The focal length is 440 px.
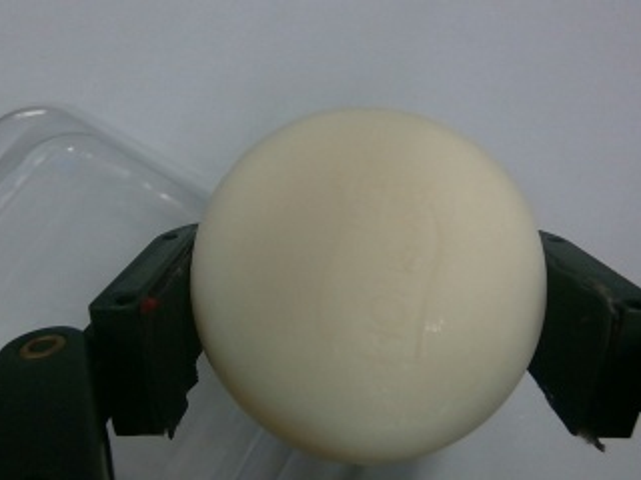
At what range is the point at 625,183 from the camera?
0.509 ft

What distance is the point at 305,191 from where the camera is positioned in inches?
2.91

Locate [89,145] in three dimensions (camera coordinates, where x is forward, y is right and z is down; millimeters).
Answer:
(164, -88, -36)

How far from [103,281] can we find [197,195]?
0.144ft

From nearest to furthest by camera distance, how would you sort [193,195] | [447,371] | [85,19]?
[447,371]
[193,195]
[85,19]

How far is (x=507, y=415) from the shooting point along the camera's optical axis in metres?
0.14

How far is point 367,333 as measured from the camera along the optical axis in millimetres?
67

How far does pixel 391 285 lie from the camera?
0.07m

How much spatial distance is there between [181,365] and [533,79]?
165 mm

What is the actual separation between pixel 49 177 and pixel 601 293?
0.574ft

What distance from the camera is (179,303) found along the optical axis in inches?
3.06

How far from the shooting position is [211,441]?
13.3 cm

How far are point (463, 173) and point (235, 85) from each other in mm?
122

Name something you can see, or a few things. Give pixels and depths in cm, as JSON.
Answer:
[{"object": "lid", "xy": [43, 261], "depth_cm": 15.1}, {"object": "cream-white ball", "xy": [369, 287], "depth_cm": 6.8}]

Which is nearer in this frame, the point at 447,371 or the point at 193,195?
the point at 447,371

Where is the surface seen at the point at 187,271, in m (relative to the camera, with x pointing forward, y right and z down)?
(0.082, -0.025, 0.006)

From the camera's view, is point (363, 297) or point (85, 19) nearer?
point (363, 297)

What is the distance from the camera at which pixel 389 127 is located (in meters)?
0.08
